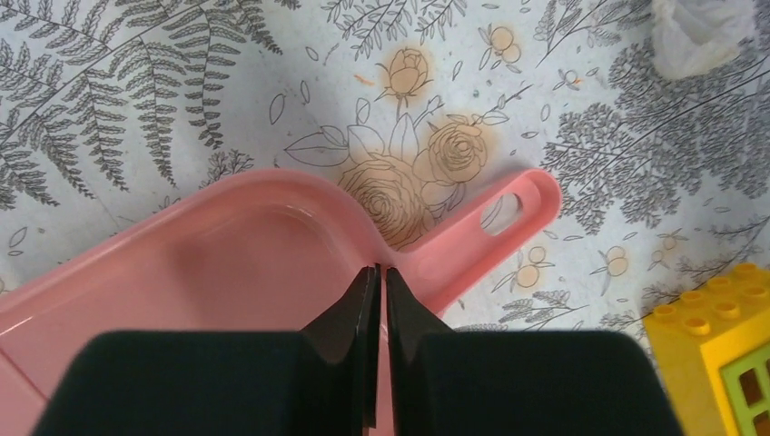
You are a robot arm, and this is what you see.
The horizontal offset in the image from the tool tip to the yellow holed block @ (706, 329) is 5.6 in to the right.
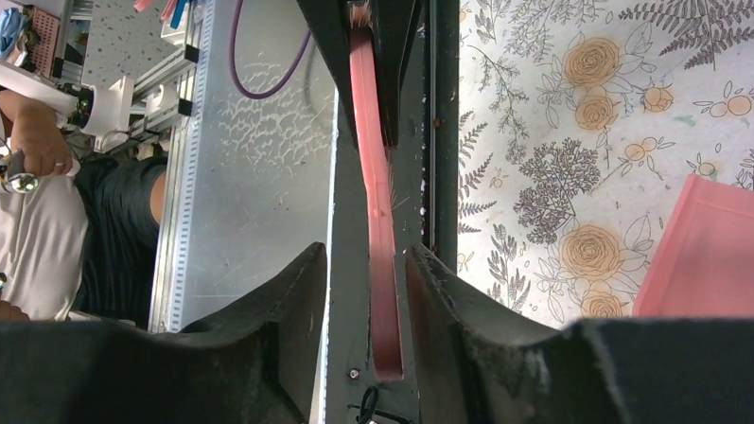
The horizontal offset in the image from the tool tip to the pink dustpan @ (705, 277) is 8.3 in to the right.
